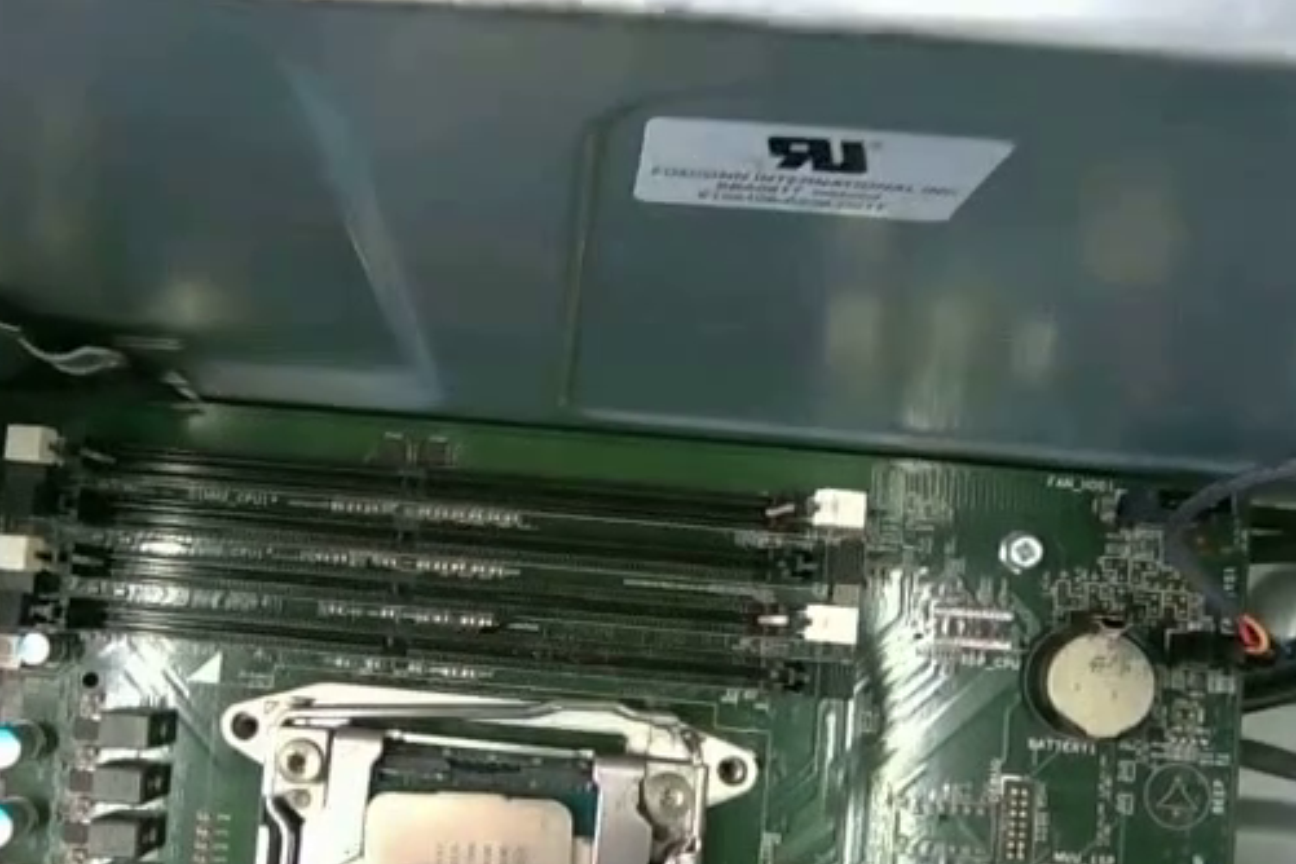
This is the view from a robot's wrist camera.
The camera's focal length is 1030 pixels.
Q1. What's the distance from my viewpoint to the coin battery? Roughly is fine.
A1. Roughly 7 inches.

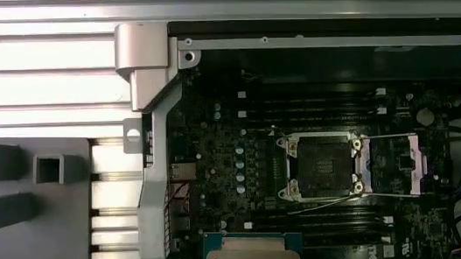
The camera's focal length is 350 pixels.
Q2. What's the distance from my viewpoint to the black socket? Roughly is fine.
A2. Roughly 15 inches.

